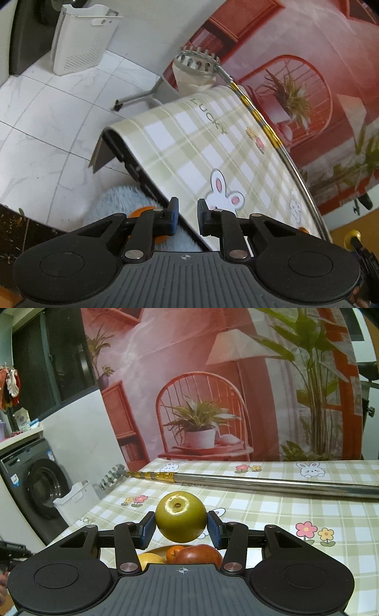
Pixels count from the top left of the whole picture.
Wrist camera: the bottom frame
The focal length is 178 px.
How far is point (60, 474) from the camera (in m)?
1.32
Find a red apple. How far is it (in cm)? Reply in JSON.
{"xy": [200, 554], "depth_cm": 20.6}
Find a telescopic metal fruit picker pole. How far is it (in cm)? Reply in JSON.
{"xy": [272, 483], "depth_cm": 34.8}
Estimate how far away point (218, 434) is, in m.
0.73
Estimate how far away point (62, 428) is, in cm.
126.6
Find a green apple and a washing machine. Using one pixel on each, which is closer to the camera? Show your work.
Green apple: at (180, 516), depth ≈ 12.5 cm
Washing machine: at (40, 485), depth ≈ 112.3 cm
Depths: 12.5 < 112.3
Answer: green apple
